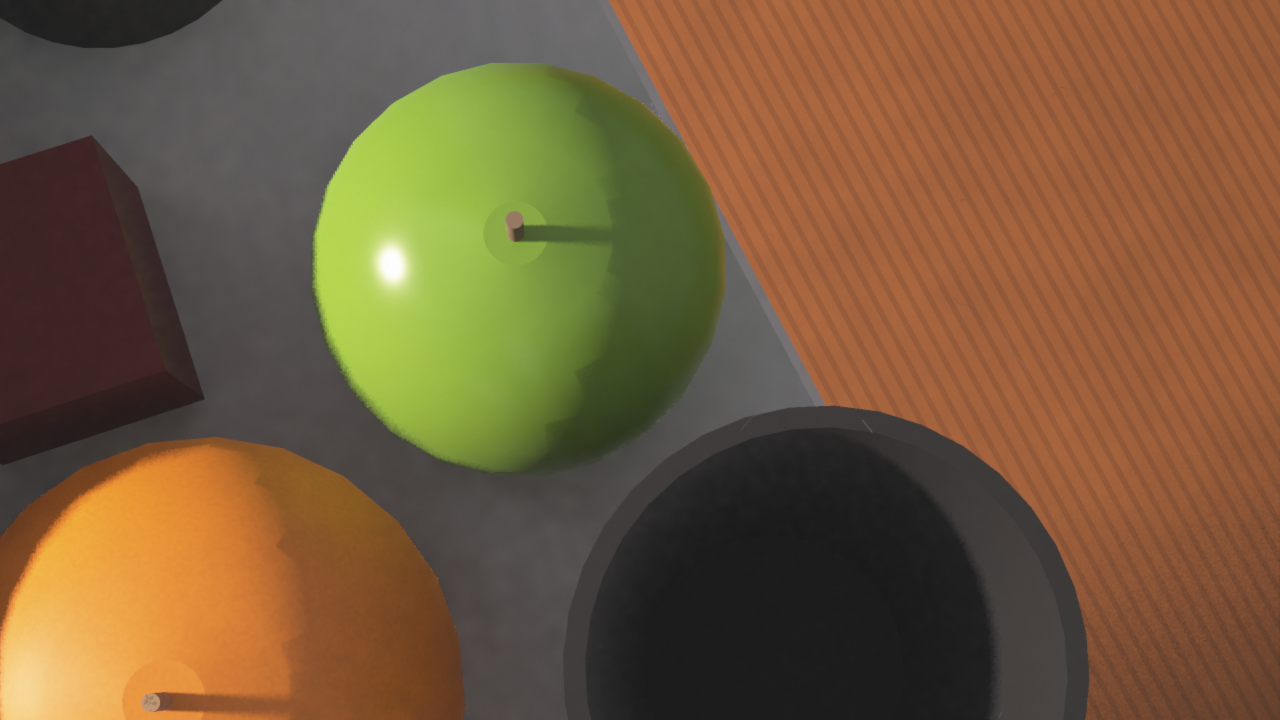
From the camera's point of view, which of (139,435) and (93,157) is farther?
(139,435)

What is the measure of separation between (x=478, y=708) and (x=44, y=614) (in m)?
0.09

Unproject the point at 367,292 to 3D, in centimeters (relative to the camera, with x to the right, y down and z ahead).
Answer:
(-4.0, -1.0, 33.2)

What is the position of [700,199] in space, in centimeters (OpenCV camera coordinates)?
(0.9, -2.5, 34.4)

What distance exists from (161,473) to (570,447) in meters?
0.06

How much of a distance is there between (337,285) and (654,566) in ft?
0.21

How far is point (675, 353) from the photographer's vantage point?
339 millimetres

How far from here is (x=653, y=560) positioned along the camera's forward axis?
1.114 feet

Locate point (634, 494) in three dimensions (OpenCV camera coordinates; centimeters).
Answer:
(-0.1, 1.8, 30.3)

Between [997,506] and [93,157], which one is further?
[93,157]

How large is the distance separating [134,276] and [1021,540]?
14.1 centimetres

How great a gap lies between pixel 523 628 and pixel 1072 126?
0.95 meters

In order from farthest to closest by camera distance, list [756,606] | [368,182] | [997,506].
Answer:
[756,606] > [368,182] > [997,506]

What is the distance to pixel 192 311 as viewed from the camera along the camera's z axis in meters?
0.38

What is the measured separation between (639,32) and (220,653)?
39.12 inches

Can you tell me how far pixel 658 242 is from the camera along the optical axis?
33.2 cm

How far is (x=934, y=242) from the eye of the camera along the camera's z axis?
4.137ft

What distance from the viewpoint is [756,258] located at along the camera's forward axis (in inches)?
49.44

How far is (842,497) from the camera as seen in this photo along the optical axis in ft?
1.13

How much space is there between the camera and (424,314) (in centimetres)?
32.7

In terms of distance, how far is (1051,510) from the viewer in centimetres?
124.3

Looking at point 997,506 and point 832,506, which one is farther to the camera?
point 832,506

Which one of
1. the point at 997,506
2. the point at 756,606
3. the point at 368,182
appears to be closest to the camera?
the point at 997,506
